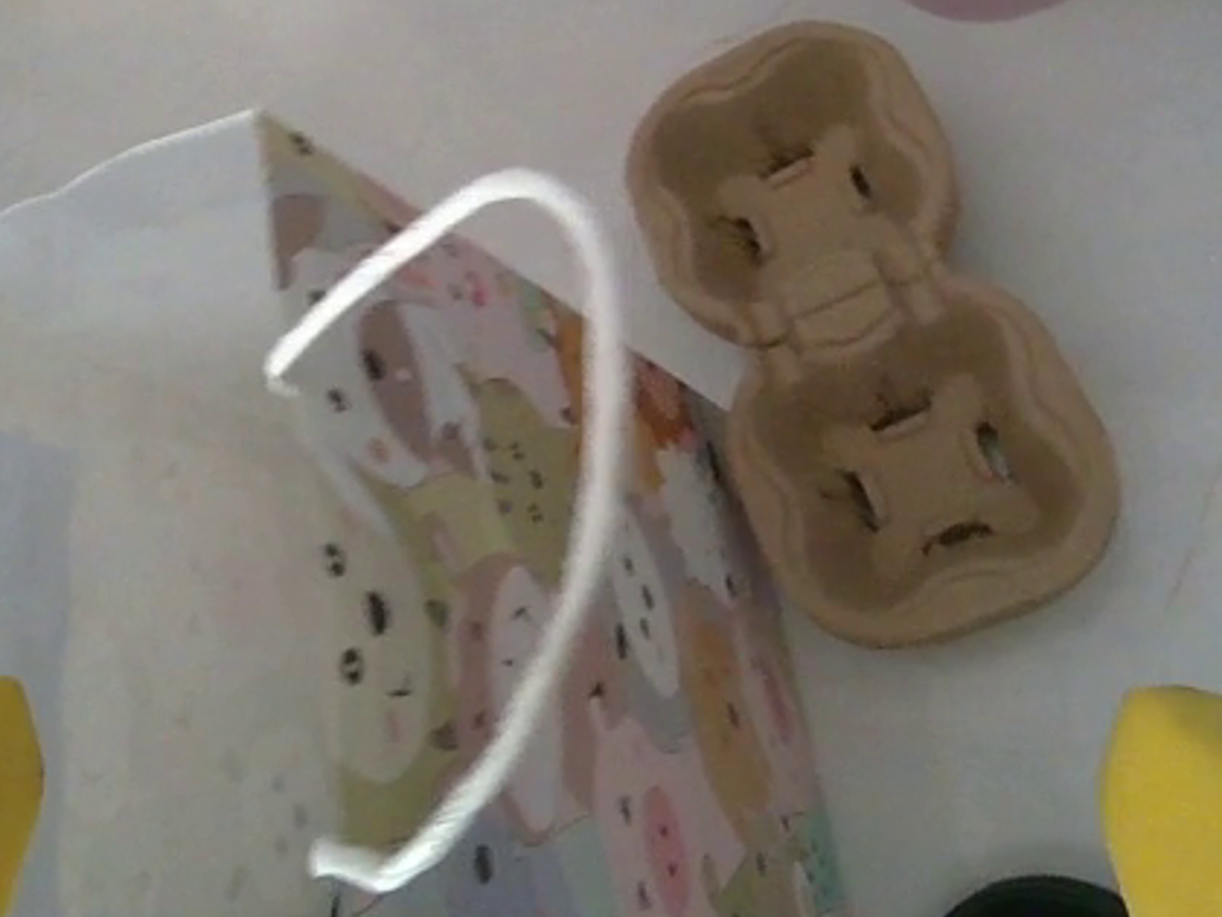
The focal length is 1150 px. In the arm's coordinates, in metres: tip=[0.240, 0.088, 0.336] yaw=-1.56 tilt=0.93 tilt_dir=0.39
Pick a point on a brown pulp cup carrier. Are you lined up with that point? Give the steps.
Brown pulp cup carrier: at (917, 443)
Where the gripper would land, going straight down: (1012, 760)
Error right in the image ≈ -0.015 m
Error up in the image ≈ 0.101 m
Image right, in the arm's axes = (cos(yaw), sin(yaw)) = (cos(-1.56), sin(-1.56)) = (0.011, -1.000)
Image up, in the arm's axes = (-sin(yaw), cos(yaw)) = (1.000, 0.011)
Move = error right · image right + error up · image up = -0.015 · (0.011, -1.000) + 0.101 · (1.000, 0.011) = (0.101, 0.016) m
New position = tip + move = (0.240, 0.088) + (0.101, 0.016) = (0.341, 0.104) m
Distance to move = √(0.101² + 0.016²) = 0.102 m
Lined up (within 0.02 m)? 0.102 ≥ 0.02, so no
